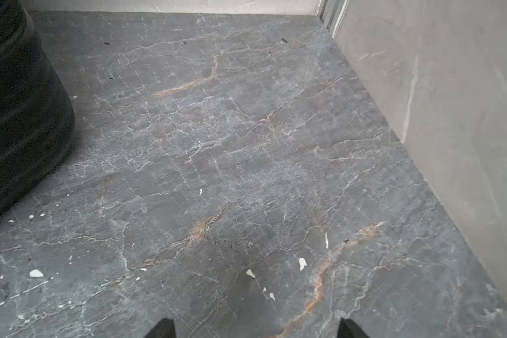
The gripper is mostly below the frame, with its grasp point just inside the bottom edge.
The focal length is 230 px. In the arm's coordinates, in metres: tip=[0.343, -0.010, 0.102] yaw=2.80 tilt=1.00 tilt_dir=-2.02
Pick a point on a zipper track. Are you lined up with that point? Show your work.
Zipper track: pixel (6, 20)
Where the gripper would land if lowered straight down: (244, 334)
Offset right in the picture ~ -0.160 m
Offset up in the picture ~ 0.150 m
Picture right, in the arm's axes = (cos(yaw), sin(yaw)) = (cos(2.80), sin(2.80)) = (-0.942, 0.335)
Picture up, in the arm's axes = (-sin(yaw), cos(yaw)) = (-0.335, -0.942)
Move = offset right * picture right + offset up * picture up = -0.160 * (-0.942, 0.335) + 0.150 * (-0.335, -0.942) = (0.100, -0.195) m
New position = tip + move = (0.343, -0.010) + (0.100, -0.195) = (0.443, -0.205) m
Length of the move = sqrt(0.100**2 + (-0.195)**2) = 0.219 m
Lined up (within 0.02 m)? 0.219 >= 0.02, so no
